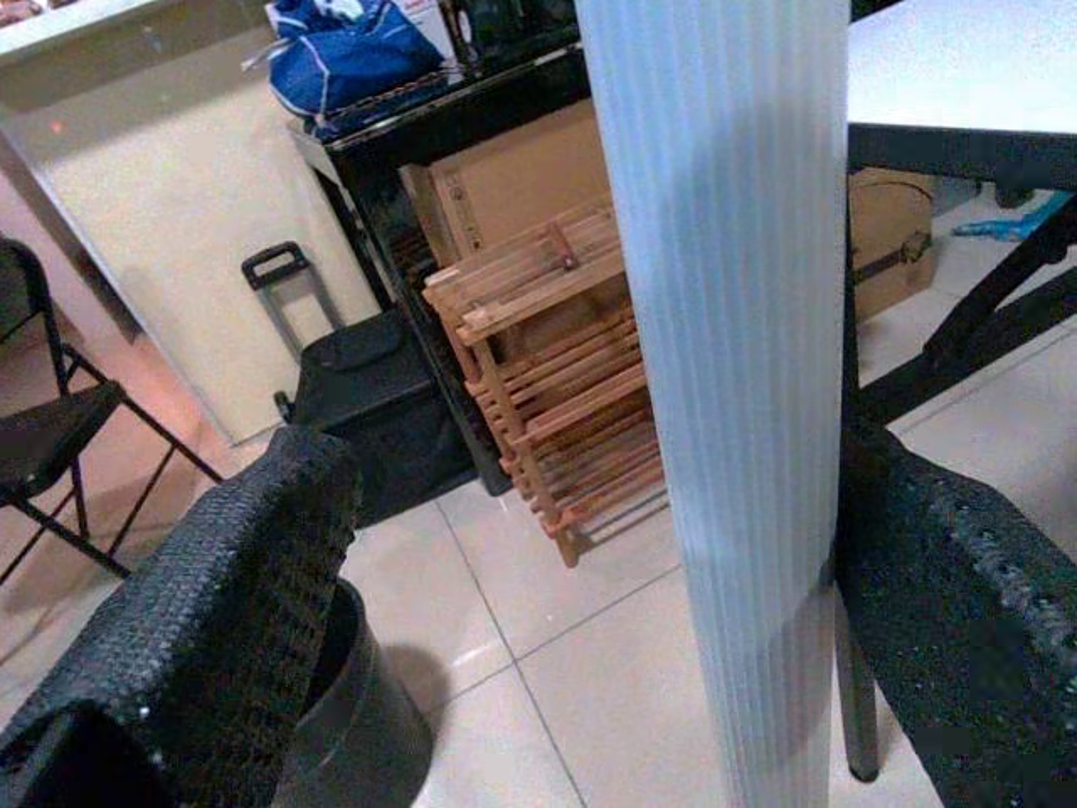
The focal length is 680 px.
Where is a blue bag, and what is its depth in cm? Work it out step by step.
Position in the image: (334, 59)
Opposite edges: (270, 58), (441, 58)
Span in the image = 441 - 270 = 171 px
Actual span ≈ 30.7 cm
Depth = focal length × actual span / span in the image = 680 × 30.7 / 171 = 122.1 cm
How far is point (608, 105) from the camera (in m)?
0.063
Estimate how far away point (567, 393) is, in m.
1.062
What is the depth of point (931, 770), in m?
0.073
